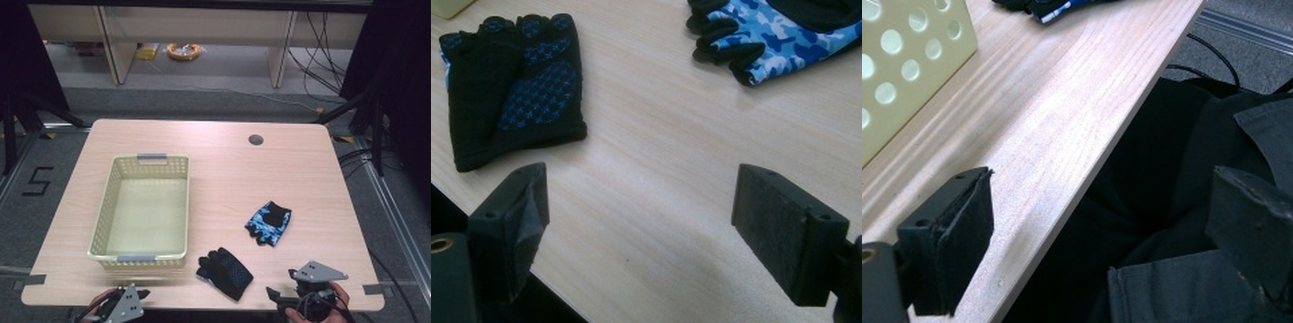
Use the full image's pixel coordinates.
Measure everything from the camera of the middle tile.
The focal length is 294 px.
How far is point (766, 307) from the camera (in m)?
0.115
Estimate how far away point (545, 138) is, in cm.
15.6
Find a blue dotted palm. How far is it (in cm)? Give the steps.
Pixel: (542, 96)
Edge pixels: (501, 117), (575, 82)
Size in the image = √((575 - 501)² + (117 - 82)²) = 82 px
Physical size ≈ 4.6 cm
Distance from the camera = focal length × physical size / size in the image = 294 × 4.6 / 82 = 16.5 cm
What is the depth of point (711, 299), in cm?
11.8
